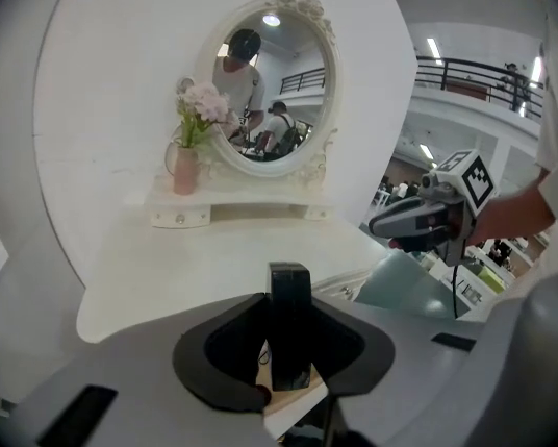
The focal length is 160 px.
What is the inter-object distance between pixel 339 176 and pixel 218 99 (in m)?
0.71

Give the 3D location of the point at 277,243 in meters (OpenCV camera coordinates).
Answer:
(-0.005, 0.062, 0.490)

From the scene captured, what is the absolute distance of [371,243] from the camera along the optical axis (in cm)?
64.6

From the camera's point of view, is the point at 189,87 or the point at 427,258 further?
the point at 427,258

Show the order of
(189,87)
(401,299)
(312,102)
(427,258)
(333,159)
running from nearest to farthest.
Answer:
(189,87)
(312,102)
(333,159)
(401,299)
(427,258)

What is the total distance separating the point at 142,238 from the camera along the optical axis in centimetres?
34.1

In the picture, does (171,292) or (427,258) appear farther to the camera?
(427,258)

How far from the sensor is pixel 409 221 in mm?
172

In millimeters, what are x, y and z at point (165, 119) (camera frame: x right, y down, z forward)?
(-335, -299, 347)

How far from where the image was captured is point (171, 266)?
1.020 ft

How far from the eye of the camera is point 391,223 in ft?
0.61

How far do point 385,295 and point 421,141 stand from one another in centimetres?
416.2

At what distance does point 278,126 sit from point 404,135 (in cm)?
472.4

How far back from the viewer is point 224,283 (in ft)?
1.04

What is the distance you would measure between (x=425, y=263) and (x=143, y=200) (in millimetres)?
3704

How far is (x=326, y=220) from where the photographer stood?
734 mm

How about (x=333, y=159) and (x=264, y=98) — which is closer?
(x=264, y=98)

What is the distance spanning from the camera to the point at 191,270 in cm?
32.0

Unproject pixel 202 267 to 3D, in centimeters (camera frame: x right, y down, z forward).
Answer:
(-17.6, 10.1, 33.8)

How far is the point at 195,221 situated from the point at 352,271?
1.622ft

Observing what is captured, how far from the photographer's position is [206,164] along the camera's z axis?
0.46m

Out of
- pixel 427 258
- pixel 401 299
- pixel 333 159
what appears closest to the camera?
pixel 333 159

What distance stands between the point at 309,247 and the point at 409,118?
4.12m
